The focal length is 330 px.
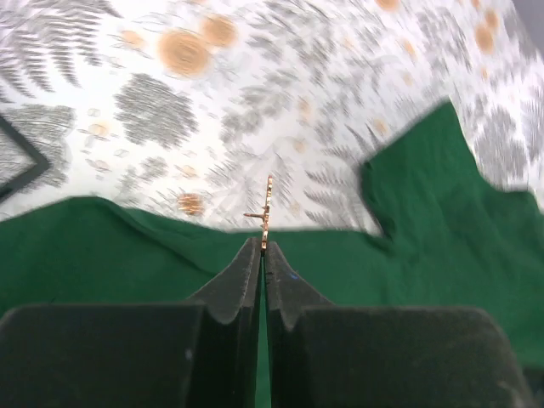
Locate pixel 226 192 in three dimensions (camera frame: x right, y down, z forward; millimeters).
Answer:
(-33, -12, 281)

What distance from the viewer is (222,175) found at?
0.28 meters

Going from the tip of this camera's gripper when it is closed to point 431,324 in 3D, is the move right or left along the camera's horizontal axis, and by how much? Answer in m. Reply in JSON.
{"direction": "right", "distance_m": 0.018}

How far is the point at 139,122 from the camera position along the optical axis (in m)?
0.26

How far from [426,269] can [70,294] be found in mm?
308

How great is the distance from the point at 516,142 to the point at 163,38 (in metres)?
0.48

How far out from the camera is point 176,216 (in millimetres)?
262

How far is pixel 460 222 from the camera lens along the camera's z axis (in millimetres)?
366

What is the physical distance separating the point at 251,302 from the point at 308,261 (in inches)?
8.21

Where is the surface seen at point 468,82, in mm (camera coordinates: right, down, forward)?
(269, -164, 436)

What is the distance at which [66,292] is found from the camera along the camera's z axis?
0.22 metres

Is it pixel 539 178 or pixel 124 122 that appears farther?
pixel 539 178

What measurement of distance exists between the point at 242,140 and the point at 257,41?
99 mm

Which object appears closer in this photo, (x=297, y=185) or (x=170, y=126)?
(x=170, y=126)

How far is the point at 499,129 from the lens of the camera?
454 mm

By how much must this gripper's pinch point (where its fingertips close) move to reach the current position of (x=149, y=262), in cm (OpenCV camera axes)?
(-8.4, 2.3, 9.6)

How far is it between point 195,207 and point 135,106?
3.58 inches

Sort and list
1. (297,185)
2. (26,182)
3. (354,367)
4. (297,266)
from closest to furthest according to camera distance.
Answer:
(354,367), (26,182), (297,266), (297,185)

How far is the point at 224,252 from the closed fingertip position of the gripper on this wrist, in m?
0.11

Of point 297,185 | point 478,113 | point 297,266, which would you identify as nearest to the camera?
point 297,266

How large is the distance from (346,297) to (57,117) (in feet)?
0.88

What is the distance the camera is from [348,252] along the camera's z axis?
0.30 m

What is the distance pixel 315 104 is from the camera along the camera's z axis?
0.33m

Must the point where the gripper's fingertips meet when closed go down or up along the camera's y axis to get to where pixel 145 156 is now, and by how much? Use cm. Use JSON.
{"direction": "up", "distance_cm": 5.7}

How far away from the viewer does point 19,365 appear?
30 millimetres

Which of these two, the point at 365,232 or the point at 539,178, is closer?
the point at 365,232

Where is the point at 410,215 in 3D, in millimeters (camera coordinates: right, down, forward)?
(154, 9, 354)
